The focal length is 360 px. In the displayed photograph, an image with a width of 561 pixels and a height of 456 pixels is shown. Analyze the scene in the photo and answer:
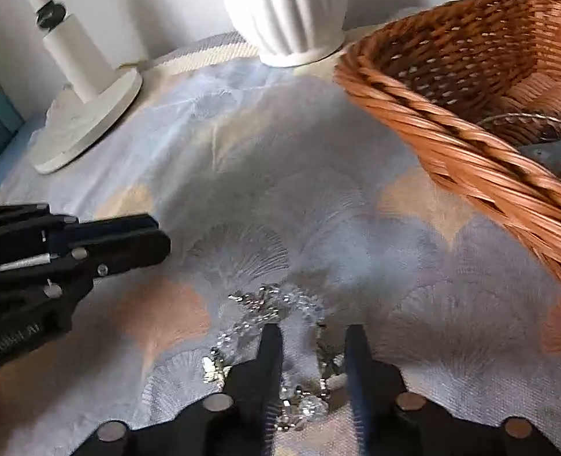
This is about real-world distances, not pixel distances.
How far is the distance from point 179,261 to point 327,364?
94 mm

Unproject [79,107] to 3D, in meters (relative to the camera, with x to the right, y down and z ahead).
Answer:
(-0.239, -0.143, 0.354)

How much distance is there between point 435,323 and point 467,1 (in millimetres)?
166

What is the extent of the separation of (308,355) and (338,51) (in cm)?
23.6

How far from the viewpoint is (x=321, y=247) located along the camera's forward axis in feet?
0.516

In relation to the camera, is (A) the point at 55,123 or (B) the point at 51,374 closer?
(B) the point at 51,374

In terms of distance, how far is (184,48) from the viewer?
1.160 ft

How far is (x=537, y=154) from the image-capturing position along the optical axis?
0.355ft

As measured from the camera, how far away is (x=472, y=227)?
13.7cm

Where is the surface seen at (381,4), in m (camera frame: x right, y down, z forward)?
(0.092, -0.219, 0.286)

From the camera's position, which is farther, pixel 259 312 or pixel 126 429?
pixel 259 312

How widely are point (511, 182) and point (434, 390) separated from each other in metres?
0.075

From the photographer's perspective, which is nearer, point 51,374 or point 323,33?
point 51,374

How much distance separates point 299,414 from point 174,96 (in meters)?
0.282

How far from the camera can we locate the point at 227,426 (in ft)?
0.242

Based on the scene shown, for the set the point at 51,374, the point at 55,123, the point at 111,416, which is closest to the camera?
the point at 111,416

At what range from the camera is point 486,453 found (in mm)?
57

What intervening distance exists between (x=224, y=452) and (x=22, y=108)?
721mm

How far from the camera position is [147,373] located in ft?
0.476

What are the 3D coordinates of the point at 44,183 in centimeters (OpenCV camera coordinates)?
(-24.3, -4.7, 30.4)

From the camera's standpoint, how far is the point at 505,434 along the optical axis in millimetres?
56

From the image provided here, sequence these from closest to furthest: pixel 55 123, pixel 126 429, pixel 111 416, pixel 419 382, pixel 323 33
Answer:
pixel 126 429 → pixel 419 382 → pixel 111 416 → pixel 323 33 → pixel 55 123

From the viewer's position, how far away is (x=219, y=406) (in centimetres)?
7.6
